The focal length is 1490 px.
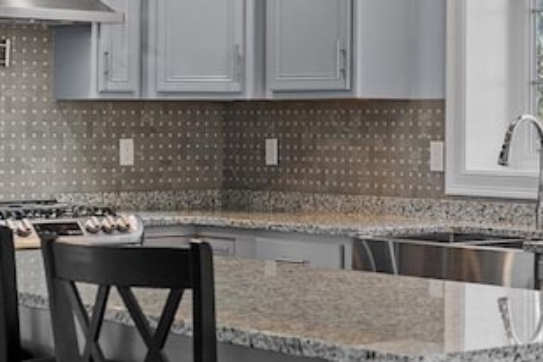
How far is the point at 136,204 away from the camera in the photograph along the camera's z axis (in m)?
6.58

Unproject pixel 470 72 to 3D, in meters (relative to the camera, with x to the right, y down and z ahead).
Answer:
(0.78, -0.43, 5.87)

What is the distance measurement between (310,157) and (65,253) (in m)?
4.08

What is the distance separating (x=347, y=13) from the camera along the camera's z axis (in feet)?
19.1

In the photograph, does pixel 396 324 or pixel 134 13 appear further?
pixel 134 13

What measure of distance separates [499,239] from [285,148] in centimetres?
159

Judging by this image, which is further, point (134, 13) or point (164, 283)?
point (134, 13)

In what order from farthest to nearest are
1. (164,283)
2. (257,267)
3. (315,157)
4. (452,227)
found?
(315,157) → (452,227) → (257,267) → (164,283)

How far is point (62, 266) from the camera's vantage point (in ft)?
8.32

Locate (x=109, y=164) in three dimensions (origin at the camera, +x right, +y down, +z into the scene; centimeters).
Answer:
(-71, -7, 657)

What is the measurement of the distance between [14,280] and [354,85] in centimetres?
320

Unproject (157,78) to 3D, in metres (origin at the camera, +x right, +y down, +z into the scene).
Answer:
(-0.47, -0.43, 6.20)

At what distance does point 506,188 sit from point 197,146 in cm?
171

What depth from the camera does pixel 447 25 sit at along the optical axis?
590 centimetres

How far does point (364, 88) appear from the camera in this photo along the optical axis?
230 inches

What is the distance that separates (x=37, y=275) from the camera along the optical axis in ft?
11.5

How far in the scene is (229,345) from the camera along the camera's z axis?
3.12 metres

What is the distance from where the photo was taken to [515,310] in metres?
2.93

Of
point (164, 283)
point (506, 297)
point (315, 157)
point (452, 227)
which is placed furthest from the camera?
point (315, 157)

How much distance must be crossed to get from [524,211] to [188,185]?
181 centimetres

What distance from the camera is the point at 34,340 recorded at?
3.63 meters

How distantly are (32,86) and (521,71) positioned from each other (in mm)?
2033
